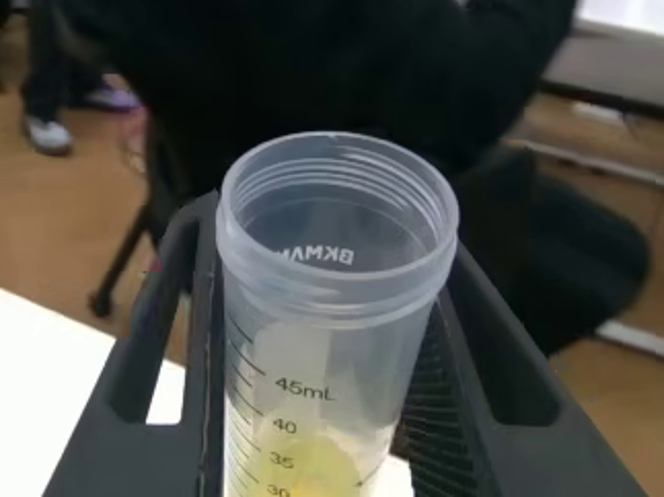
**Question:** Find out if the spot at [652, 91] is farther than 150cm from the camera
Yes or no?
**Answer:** yes

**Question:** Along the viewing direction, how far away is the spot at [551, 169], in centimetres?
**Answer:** 238.0cm.

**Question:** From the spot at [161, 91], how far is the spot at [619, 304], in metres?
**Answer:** It's about 0.703m.

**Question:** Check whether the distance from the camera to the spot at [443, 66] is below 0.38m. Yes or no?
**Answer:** no

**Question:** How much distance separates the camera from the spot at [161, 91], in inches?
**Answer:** Close to 27.3in.

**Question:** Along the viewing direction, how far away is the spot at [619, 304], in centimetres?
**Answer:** Its depth is about 99.4cm.

